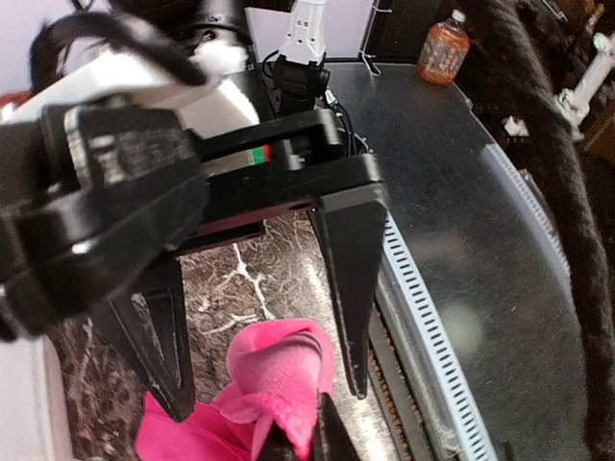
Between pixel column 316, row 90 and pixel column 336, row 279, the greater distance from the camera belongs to pixel column 316, row 90.
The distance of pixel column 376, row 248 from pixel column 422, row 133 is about 61 cm.
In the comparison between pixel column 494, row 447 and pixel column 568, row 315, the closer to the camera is pixel column 494, row 447.
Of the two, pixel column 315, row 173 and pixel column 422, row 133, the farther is pixel column 422, row 133.
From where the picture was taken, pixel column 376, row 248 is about 10 cm away.
